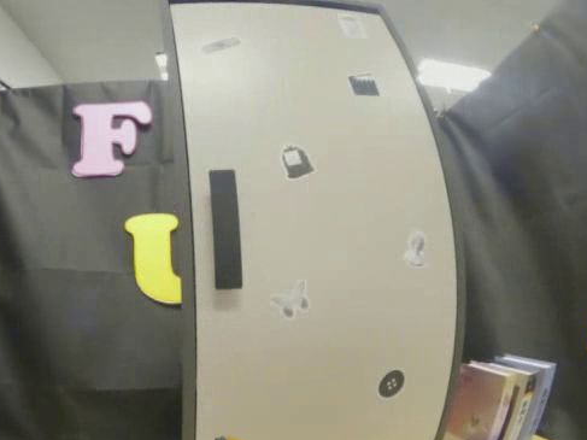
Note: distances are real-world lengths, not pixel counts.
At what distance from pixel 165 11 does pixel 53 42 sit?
277.1cm

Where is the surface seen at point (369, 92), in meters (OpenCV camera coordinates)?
(0.125, -0.199, 0.525)

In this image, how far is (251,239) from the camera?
16.02 inches

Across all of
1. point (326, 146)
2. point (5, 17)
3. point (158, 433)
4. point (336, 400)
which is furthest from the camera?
point (5, 17)

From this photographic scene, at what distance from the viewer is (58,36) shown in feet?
7.467

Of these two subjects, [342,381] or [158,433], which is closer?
[342,381]

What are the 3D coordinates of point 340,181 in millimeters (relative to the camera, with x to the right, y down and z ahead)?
(59, -51, 464)

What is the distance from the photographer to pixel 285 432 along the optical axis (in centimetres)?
37.6

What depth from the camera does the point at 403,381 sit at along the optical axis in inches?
17.21

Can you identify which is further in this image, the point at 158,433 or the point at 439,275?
the point at 158,433

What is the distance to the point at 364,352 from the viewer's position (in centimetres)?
42.6

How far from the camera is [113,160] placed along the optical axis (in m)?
1.197

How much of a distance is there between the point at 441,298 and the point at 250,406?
282mm

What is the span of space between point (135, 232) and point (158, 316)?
12.38 inches

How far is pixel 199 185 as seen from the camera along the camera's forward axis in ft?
1.306

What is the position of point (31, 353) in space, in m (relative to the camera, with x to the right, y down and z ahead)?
(-0.686, 0.431, 0.814)

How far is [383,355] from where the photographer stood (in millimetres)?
434

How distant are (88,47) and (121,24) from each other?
0.403m

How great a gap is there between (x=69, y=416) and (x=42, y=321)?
33.5 cm

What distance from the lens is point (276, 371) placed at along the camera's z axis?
0.386 metres

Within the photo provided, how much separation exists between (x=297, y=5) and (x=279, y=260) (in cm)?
44.4

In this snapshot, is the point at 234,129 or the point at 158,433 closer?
the point at 234,129

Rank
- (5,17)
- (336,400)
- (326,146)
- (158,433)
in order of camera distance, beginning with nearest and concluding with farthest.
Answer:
(336,400) < (326,146) < (158,433) < (5,17)
